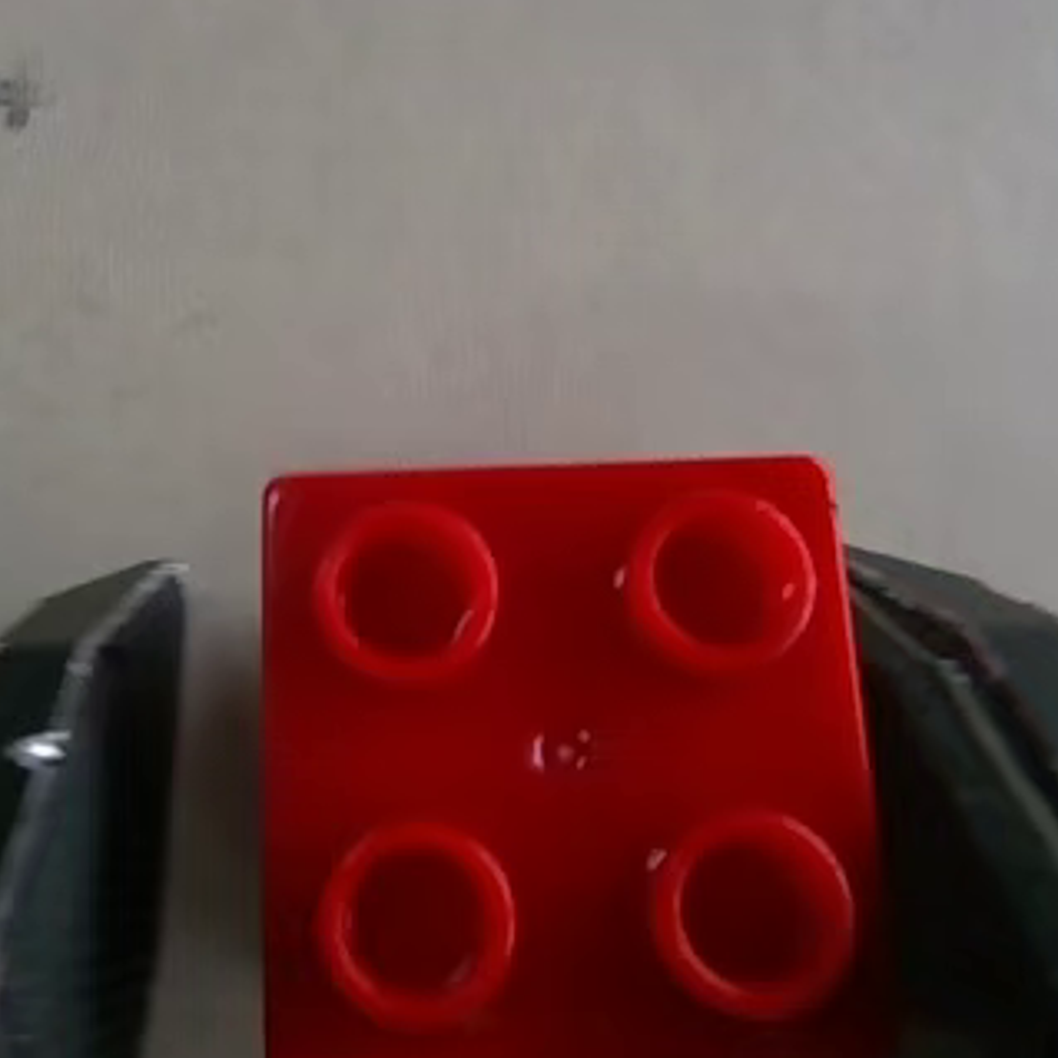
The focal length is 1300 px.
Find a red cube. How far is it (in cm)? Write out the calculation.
Location: (572, 824)
Endpoints: (267, 780), (867, 760)
Size in pixels = √((867 - 267)² + (780 - 760)²) = 600 px
True size ≈ 3.4 cm
Distance from the camera = focal length × true size / size in pixels = 1300 × 3.4 / 600 = 7.4 cm
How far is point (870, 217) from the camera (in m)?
0.114
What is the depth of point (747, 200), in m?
0.114
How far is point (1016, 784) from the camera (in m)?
0.068
